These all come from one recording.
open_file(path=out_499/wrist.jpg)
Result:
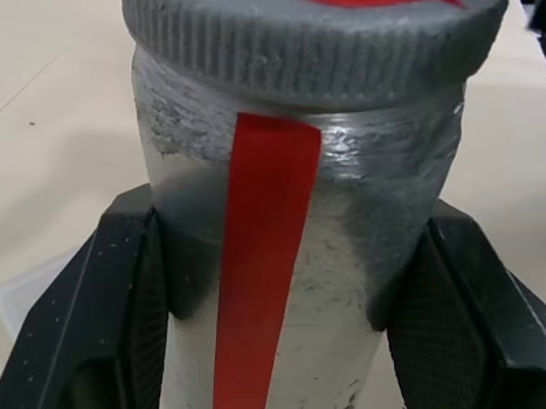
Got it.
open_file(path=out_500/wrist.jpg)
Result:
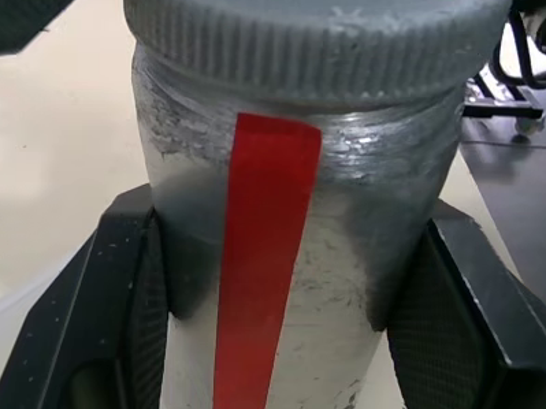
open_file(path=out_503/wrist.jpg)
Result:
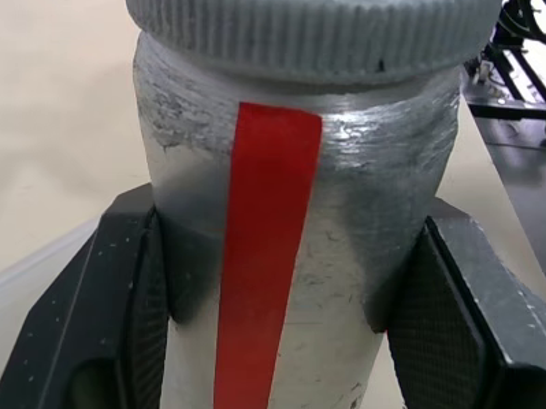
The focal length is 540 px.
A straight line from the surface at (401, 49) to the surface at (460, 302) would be 3.1 cm long.
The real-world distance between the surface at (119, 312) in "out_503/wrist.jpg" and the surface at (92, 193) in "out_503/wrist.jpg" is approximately 30.0 cm.
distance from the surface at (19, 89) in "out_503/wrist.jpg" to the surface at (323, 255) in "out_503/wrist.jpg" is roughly 44.3 cm
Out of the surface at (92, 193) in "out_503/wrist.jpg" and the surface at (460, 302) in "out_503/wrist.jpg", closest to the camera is the surface at (460, 302) in "out_503/wrist.jpg".
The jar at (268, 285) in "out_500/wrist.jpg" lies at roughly 7.2 cm from the camera.
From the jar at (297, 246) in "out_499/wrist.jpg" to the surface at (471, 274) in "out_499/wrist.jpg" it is 2.3 cm.
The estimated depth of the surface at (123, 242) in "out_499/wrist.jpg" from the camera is 7.1 cm.
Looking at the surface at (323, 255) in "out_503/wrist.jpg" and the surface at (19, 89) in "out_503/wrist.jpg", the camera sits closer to the surface at (323, 255) in "out_503/wrist.jpg".
